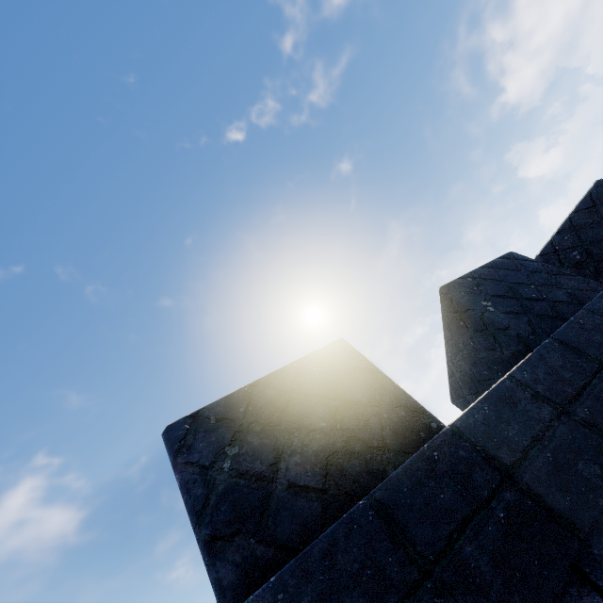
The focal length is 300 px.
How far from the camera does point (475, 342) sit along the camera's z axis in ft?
9.01

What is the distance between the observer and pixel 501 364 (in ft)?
8.55

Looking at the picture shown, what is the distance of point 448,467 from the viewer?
49.1 inches

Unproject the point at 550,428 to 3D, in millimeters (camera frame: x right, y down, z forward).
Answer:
(1149, 584, 1391)

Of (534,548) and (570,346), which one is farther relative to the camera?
(570,346)

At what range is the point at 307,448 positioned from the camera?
62.9 inches

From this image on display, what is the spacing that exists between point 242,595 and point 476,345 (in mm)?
2529

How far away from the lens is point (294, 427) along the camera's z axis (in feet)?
5.56

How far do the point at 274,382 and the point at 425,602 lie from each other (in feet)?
4.02

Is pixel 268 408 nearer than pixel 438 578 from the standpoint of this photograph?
No

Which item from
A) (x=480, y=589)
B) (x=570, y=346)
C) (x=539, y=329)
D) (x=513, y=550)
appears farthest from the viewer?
(x=539, y=329)

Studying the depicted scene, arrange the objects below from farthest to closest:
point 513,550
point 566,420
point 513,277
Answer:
point 513,277 → point 566,420 → point 513,550

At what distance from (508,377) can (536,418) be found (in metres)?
0.25

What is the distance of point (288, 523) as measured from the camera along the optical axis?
1.33 meters

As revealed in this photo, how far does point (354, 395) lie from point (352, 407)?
0.30ft

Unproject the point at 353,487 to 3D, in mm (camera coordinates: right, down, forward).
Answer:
(250, 890, 1442)

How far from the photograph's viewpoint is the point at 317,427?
169 cm

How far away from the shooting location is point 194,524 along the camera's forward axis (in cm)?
135

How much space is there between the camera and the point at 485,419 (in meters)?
1.42

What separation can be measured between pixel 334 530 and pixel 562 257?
466 cm

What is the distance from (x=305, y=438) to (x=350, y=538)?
0.61 metres

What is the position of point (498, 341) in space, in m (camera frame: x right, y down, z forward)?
(1.68, 0.34, 2.56)

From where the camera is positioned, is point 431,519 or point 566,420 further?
point 566,420
